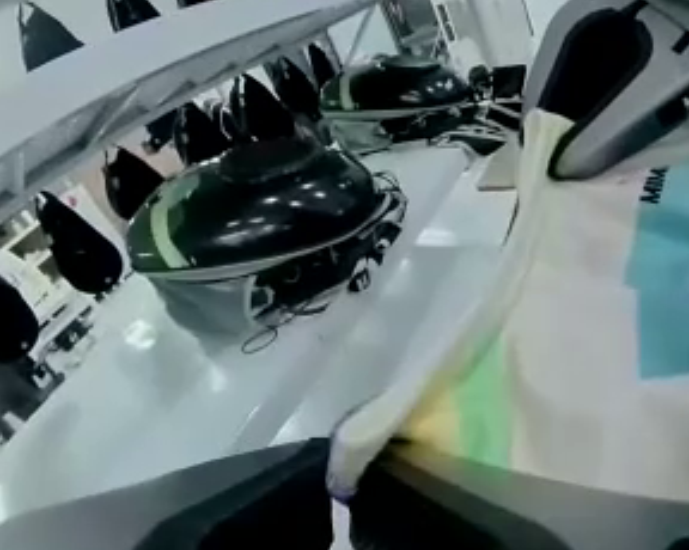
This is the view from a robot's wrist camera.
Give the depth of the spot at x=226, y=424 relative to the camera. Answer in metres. About 0.444 metres.
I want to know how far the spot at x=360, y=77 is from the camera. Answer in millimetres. Approximately 942 millimetres.
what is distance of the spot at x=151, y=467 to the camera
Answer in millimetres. About 427 millimetres.
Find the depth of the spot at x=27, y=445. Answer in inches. The depth is 22.2 inches.
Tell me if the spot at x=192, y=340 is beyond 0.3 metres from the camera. Yep
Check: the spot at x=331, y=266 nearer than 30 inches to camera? Yep
